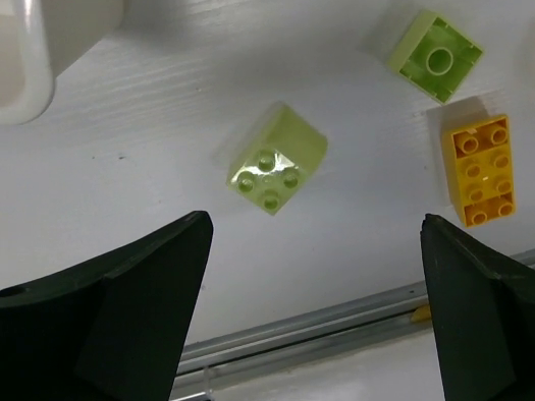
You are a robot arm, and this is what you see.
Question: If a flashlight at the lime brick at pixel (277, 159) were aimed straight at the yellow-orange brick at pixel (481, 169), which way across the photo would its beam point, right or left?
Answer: Right

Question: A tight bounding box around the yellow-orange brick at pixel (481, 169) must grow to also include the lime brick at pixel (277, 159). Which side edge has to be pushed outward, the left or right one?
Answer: Left

